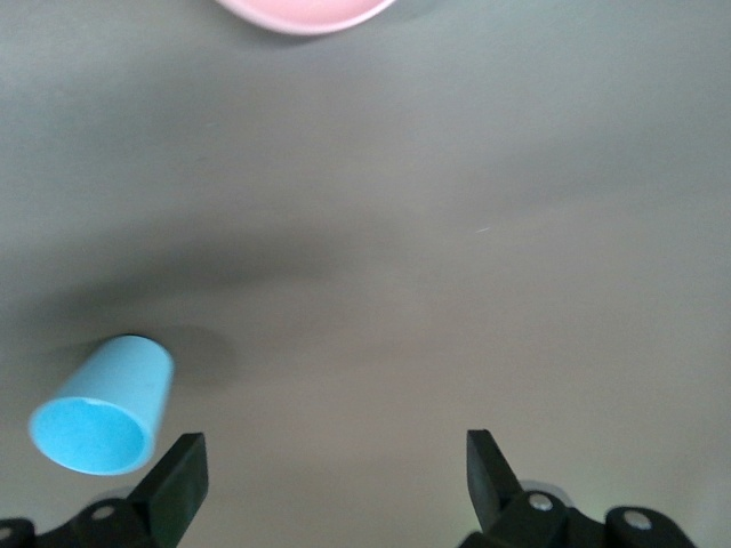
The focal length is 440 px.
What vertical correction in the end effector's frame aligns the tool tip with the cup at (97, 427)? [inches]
Down 2.4 in
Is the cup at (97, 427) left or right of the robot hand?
Left
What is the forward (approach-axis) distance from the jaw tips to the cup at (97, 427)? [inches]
About 5.3 in
